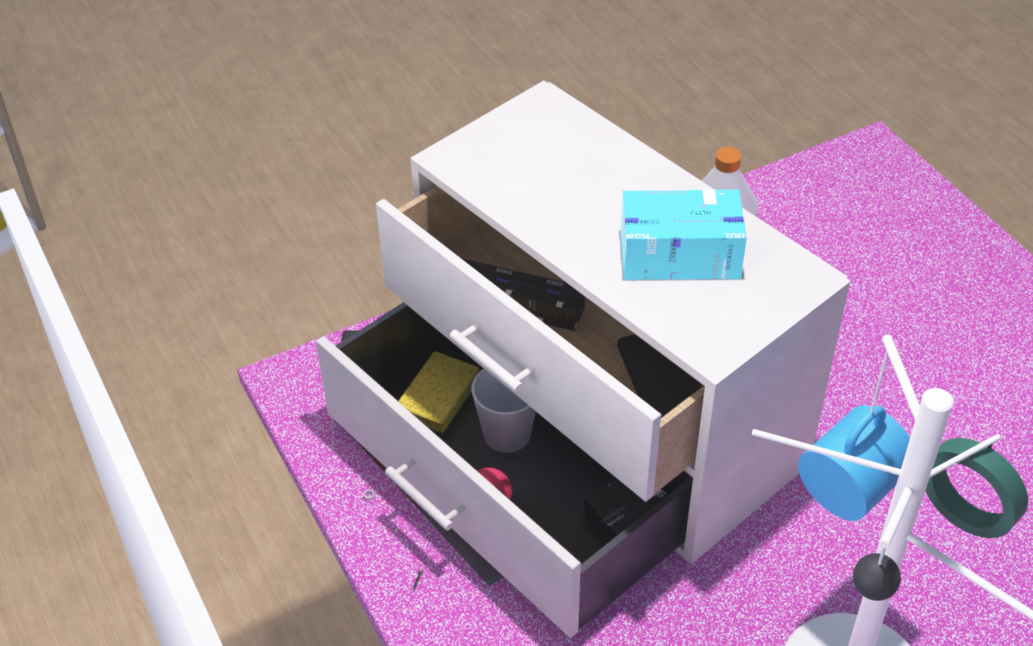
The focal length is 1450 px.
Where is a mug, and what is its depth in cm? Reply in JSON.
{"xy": [851, 480], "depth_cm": 144.2}
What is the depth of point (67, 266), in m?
3.373
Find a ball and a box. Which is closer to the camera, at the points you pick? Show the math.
Ball: pixel (876, 577), depth ~ 130.0 cm
Box: pixel (683, 234), depth ~ 153.9 cm
Depths: 130.0 < 153.9
Closer: ball
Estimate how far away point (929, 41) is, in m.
3.930
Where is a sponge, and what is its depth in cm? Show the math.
Location: (440, 392)
Opposite edges: (418, 374), (464, 405)
Apparent span = sqrt((464 - 418)**2 + (405 - 374)**2) = 55 px
Real span ~ 7.4 cm
Distance from the camera = focal length * real span / apparent span = 1450 * 7.4 / 55 = 195.1 cm
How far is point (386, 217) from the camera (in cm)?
169.1
